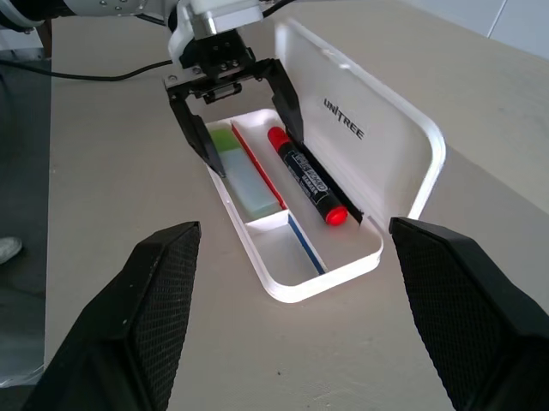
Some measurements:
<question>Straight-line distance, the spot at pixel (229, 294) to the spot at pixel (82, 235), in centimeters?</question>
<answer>Approx. 11.9 centimeters.</answer>
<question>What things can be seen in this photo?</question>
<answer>An open case holding a marker and other small items, a robot gripper reaching into it, a tabletop, and the dark gripper fingers of the camera's own arm.</answer>
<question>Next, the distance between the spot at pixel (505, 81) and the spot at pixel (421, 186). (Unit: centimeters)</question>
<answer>Approx. 39.1 centimeters.</answer>
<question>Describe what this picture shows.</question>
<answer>A robot gripper is reaching into an open case of stationery on a table, with two black gripper fingers in the foreground.</answer>
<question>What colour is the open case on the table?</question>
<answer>White</answer>
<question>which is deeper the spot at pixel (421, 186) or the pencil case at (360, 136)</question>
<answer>The pencil case at (360, 136).</answer>
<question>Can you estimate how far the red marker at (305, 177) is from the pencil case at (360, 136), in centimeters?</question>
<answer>Approx. 5.7 centimeters.</answer>
